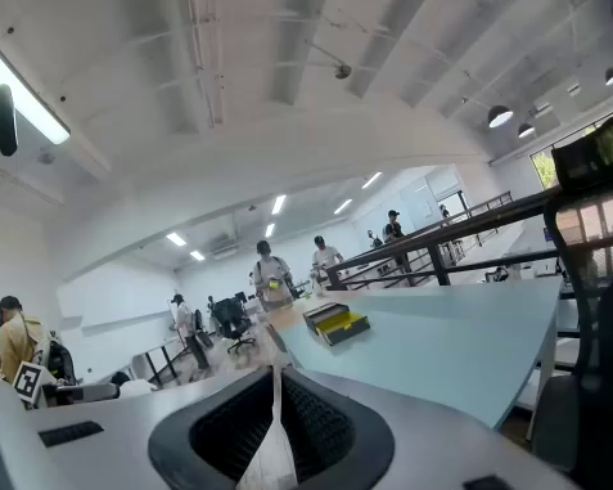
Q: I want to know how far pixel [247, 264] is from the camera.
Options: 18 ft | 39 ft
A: 18 ft
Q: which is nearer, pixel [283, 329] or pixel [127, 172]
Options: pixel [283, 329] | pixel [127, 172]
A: pixel [283, 329]
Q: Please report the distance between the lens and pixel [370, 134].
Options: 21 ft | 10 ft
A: 10 ft
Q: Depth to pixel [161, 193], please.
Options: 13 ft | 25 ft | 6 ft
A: 6 ft
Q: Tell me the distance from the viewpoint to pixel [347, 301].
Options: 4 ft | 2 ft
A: 4 ft
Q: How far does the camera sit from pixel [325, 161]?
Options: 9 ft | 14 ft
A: 9 ft
